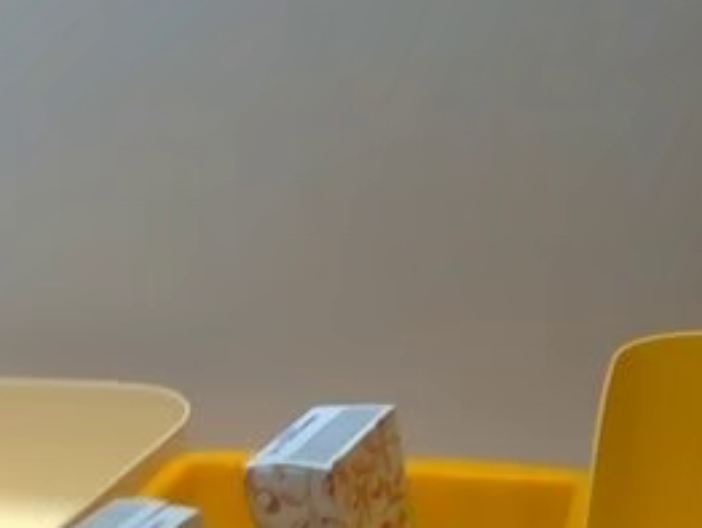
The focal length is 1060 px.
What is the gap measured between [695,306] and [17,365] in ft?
1.191

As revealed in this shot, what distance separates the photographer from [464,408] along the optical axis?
0.518 metres

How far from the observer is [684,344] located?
1.346ft

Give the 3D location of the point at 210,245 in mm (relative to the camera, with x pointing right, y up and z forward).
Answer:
(-71, 9, 536)

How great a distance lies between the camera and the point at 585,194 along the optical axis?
0.477m

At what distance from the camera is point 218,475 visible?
1.451ft

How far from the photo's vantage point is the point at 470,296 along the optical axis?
1.651 feet

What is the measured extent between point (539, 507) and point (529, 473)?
14 mm

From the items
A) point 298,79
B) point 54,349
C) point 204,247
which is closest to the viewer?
point 298,79

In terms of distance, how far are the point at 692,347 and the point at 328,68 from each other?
20.6 centimetres

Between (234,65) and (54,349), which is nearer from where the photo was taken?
(234,65)

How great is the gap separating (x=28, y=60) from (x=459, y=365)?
0.265 meters

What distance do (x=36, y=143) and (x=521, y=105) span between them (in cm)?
24.9

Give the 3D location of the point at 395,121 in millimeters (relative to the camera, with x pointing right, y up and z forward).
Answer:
(20, 63, 494)

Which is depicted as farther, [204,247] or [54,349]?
[54,349]

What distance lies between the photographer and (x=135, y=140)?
0.535 m

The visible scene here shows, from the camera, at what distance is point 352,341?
52.6cm

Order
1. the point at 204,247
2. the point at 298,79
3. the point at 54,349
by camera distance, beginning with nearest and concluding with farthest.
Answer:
the point at 298,79 → the point at 204,247 → the point at 54,349

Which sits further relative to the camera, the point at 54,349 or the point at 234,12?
the point at 54,349

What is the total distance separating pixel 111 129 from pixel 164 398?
13.7cm

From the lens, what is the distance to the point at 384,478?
0.382 meters

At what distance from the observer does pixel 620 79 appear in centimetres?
46.2

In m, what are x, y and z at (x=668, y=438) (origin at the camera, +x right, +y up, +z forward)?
(0.125, -0.069, 0.416)
